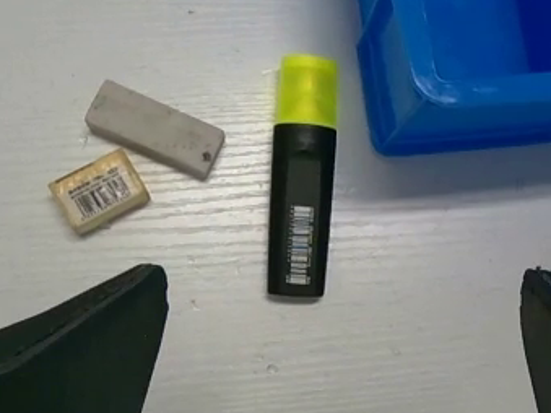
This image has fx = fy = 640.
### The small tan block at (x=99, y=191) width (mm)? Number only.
34

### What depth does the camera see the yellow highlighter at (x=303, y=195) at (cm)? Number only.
26.9

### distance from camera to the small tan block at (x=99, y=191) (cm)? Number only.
25.7

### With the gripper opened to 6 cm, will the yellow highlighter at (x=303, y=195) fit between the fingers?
Yes

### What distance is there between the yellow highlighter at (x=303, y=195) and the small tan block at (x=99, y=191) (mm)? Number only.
82

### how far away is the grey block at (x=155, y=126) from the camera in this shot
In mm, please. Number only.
271

